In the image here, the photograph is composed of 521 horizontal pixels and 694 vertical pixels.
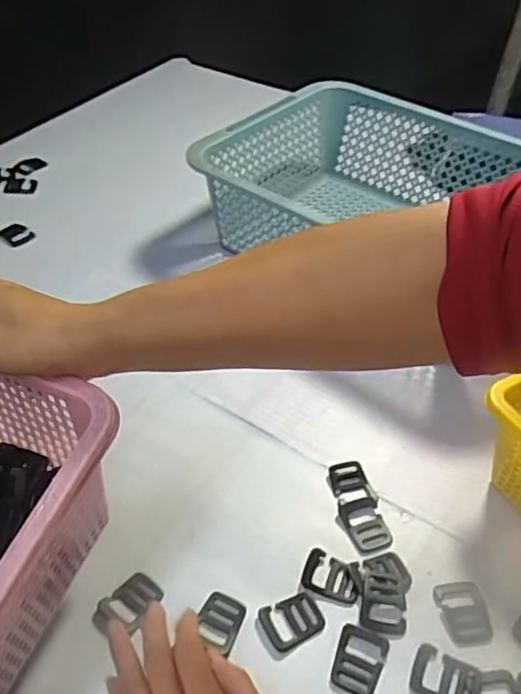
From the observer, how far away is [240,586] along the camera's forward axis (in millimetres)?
444

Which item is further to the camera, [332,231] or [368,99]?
[368,99]

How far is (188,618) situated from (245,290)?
0.737 feet

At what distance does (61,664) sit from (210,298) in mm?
281

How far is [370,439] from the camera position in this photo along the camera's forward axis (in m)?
0.554

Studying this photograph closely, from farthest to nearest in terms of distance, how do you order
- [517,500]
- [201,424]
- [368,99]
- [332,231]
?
[368,99]
[201,424]
[517,500]
[332,231]

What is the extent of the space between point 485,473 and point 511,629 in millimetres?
134

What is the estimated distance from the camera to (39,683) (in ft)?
1.262

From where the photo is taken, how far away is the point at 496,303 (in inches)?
9.73

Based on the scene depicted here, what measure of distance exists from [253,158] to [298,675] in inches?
22.86

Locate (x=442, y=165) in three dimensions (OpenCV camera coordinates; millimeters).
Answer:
(229, -227, 792)

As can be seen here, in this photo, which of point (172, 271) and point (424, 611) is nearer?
point (424, 611)

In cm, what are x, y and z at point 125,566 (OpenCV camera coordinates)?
(-10.3, 16.7, 44.5)

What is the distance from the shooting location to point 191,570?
17.74 inches

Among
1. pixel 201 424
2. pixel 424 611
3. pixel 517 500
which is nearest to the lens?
pixel 424 611

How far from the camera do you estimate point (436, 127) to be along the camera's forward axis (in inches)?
30.58

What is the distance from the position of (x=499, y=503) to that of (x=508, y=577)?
63 millimetres

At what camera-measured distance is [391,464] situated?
532 millimetres

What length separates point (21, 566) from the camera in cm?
27.7

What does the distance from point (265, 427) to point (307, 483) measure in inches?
2.72

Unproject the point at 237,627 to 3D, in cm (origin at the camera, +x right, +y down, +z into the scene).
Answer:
(-1.6, 20.0, 41.7)

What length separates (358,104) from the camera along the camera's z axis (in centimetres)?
82.2

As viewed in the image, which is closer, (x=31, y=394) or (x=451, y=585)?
(x=31, y=394)
